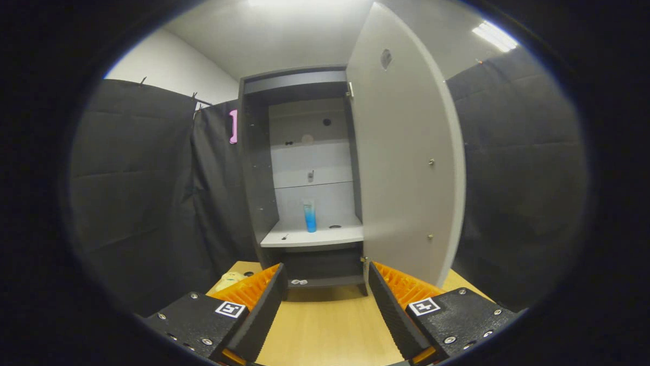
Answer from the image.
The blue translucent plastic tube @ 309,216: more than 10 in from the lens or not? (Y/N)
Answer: Y.
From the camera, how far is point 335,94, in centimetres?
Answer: 66.8
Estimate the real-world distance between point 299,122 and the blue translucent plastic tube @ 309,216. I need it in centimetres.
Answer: 47.2
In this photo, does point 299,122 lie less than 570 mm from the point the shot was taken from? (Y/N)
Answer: N.
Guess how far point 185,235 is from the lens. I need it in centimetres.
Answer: 82.3
